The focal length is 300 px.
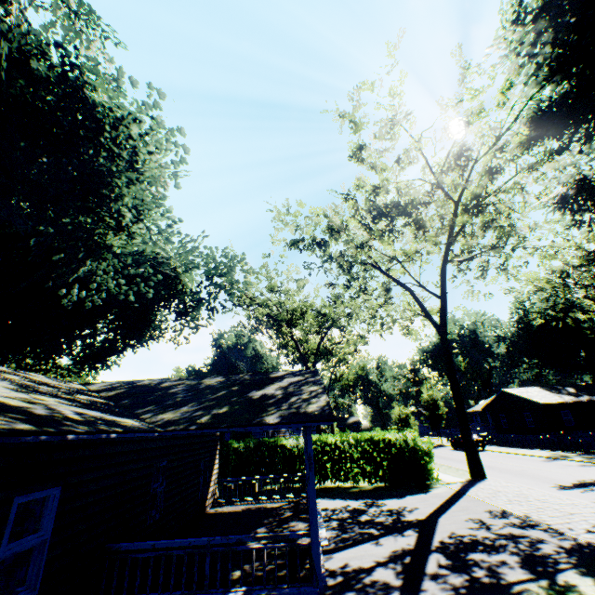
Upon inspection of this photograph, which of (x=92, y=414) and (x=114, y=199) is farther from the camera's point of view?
(x=114, y=199)

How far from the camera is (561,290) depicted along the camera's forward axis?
40.3 metres

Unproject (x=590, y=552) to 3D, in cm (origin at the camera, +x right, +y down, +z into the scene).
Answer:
(771, 671, 782)

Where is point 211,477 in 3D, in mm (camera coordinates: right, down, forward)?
(-4390, 9184, 15188)

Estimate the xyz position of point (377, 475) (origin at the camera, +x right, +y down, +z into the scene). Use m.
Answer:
(4.76, 10.53, 17.59)

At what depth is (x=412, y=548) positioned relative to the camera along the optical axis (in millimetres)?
8750

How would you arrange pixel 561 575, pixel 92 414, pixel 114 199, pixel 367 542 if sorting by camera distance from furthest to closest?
pixel 114 199 > pixel 367 542 > pixel 561 575 > pixel 92 414

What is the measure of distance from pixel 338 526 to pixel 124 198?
16939 millimetres

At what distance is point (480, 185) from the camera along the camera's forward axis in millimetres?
19500

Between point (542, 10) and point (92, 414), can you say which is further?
point (542, 10)

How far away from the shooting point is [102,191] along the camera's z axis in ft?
44.6

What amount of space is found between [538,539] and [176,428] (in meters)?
11.0

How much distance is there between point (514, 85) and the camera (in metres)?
16.0

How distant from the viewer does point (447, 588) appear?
6.61m

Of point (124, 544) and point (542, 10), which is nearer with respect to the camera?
point (124, 544)

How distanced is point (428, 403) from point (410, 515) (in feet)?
132

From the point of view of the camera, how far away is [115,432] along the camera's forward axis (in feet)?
18.2

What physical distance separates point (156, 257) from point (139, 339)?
20.9ft

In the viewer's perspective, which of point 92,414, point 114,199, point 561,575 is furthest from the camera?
point 114,199

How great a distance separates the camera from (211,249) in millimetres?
20641

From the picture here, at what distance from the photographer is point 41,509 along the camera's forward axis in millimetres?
7230

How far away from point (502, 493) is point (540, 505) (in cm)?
244

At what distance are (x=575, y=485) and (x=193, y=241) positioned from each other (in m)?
25.4
